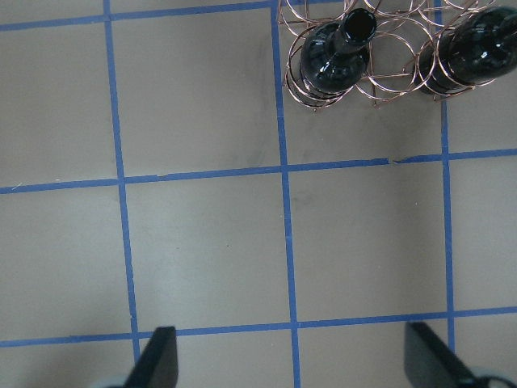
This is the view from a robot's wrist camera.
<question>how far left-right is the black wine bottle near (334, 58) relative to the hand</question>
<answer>right by 5.9 cm</answer>
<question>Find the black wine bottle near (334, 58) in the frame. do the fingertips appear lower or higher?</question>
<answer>lower</answer>
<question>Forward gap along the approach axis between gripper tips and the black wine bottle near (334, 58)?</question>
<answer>21.6 cm</answer>
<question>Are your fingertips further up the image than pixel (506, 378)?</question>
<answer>yes</answer>
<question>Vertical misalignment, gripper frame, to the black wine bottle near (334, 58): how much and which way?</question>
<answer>up by 17.0 cm</answer>
